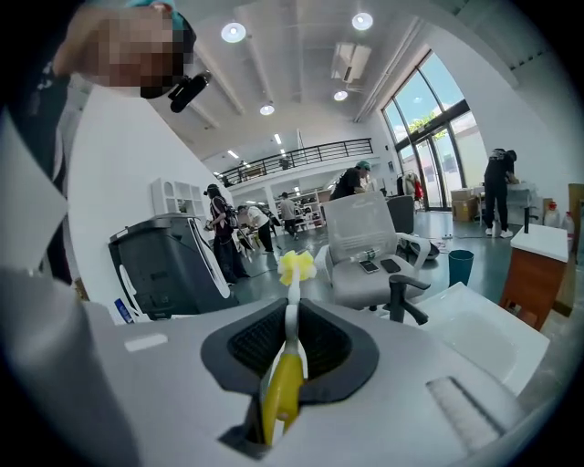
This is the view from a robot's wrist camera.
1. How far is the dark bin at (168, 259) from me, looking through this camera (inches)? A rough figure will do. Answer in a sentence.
The camera sees the dark bin at (168, 259) at a depth of 25 inches.
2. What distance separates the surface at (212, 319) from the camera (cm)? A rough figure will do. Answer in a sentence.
The z-distance from the camera to the surface at (212, 319) is 6 centimeters.
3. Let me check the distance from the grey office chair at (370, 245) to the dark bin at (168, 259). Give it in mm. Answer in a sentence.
The dark bin at (168, 259) lies at a distance from the grey office chair at (370, 245) of about 1278 millimeters.
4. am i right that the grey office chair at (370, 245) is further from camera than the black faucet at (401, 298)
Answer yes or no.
Yes
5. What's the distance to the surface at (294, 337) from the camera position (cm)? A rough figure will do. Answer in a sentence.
From the lens, the surface at (294, 337) is about 9 centimeters away.
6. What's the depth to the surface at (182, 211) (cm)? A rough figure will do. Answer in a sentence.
The z-distance from the camera to the surface at (182, 211) is 196 centimeters.
